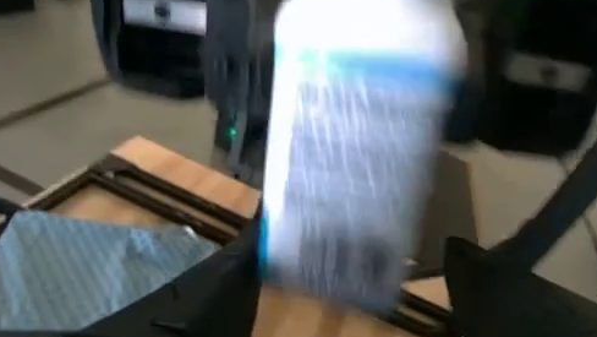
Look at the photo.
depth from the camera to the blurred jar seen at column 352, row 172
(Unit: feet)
0.3
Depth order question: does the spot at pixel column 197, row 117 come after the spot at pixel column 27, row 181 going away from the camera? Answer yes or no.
yes
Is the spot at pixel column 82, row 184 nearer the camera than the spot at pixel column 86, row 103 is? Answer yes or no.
yes
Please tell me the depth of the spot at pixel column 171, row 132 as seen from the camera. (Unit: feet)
8.2
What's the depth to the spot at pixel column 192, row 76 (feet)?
0.5
